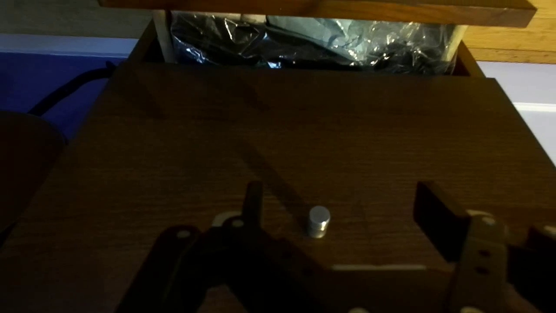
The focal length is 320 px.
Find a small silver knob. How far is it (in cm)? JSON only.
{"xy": [319, 220], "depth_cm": 17.4}
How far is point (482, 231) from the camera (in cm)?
11.1
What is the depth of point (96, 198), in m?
0.197
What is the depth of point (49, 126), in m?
0.575
